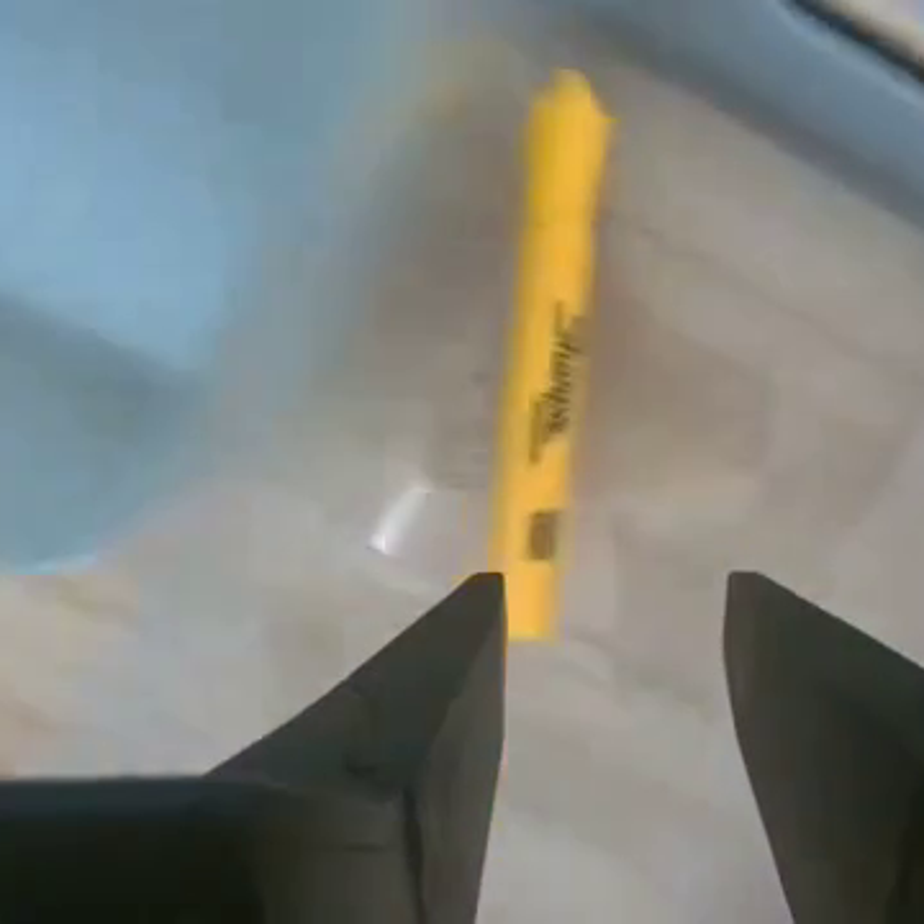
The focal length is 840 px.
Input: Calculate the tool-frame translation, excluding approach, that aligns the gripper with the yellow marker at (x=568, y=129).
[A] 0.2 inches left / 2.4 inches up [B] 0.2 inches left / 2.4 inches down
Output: A
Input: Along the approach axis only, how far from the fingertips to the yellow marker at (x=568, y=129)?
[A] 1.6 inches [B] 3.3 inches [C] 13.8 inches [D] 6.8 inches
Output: B
